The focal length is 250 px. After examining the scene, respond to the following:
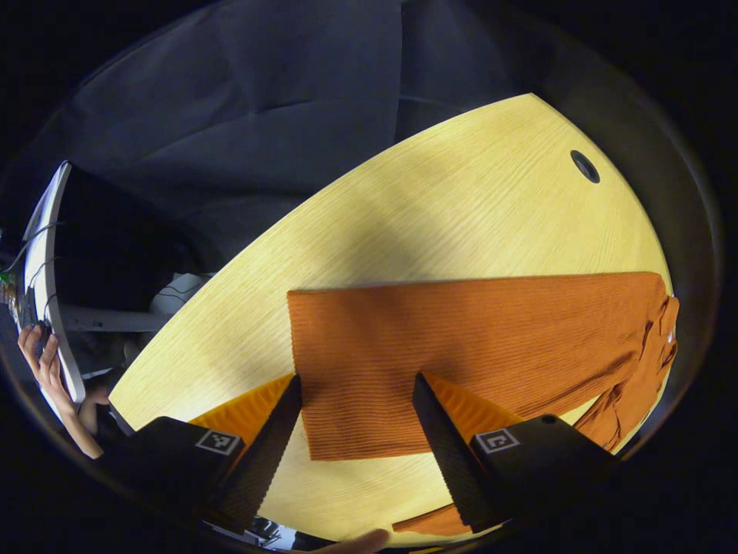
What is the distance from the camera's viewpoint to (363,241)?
5.80 inches

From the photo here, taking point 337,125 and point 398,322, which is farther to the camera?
point 337,125

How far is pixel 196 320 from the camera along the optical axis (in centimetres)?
13.0

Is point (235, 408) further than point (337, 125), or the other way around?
point (337, 125)

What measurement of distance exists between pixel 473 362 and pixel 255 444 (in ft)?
0.428

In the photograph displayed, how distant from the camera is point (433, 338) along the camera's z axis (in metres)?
0.137

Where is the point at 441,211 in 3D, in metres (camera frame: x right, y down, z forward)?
(0.049, -0.051, 0.156)

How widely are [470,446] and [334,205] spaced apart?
161 millimetres

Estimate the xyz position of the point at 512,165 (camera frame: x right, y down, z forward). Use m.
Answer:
(0.130, -0.114, 0.173)

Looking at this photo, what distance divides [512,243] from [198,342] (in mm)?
230

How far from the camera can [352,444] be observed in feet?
0.389

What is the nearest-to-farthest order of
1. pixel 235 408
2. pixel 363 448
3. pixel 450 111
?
pixel 235 408
pixel 363 448
pixel 450 111

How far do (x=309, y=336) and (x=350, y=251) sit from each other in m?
0.062

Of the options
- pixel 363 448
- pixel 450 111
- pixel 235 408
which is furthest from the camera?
pixel 450 111

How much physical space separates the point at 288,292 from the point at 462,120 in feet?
0.768

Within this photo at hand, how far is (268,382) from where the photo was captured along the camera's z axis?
0.377 feet

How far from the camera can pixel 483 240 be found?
0.154 meters

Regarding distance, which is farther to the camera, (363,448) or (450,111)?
(450,111)

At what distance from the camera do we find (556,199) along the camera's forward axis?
17.0 cm

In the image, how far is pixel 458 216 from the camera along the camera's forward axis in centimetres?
15.6

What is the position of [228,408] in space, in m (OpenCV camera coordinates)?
(-0.065, 0.069, 0.085)

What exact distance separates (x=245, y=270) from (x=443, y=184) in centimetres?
15.1

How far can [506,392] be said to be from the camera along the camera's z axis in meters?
0.133
